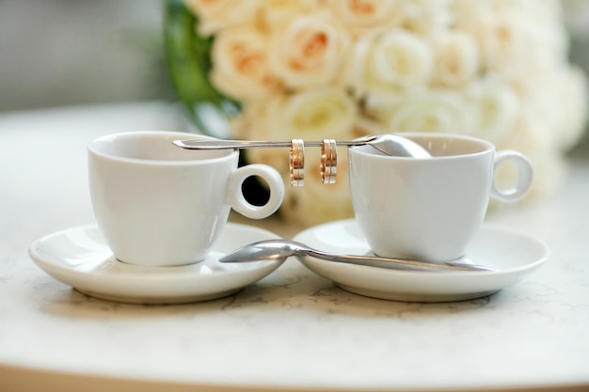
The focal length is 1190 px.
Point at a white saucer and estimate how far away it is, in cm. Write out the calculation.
Location: (426, 282)
Edges: (302, 261), (539, 265)
Size in pixels = √((539 - 302)² + (265 - 261)²) = 237 px
True size ≈ 10.9 cm
Distance = focal length · true size / size in pixels = 1190 · 10.9 / 237 = 54.7 cm
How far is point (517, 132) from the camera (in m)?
0.72
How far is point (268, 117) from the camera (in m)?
0.66
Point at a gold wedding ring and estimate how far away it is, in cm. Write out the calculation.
Location: (297, 162)
Edges: (296, 185), (297, 139)
Size in pixels = √((297 - 296)² + (185 - 139)²) = 46 px
True size ≈ 2.1 cm
Distance = focal length · true size / size in pixels = 1190 · 2.1 / 46 = 54.3 cm
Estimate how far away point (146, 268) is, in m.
0.54
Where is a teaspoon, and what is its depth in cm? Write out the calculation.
Location: (368, 260)
Edges: (219, 258), (496, 270)
Size in pixels = √((496 - 219)² + (270 - 258)²) = 277 px
True size ≈ 12.9 cm
Distance = focal length · true size / size in pixels = 1190 · 12.9 / 277 = 55.4 cm
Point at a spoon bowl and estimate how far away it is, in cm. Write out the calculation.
Location: (398, 146)
Edges: (366, 143), (431, 155)
Size in pixels = √((431 - 366)² + (155 - 143)²) = 66 px
True size ≈ 3.1 cm
Distance = focal length · true size / size in pixels = 1190 · 3.1 / 66 = 55.9 cm
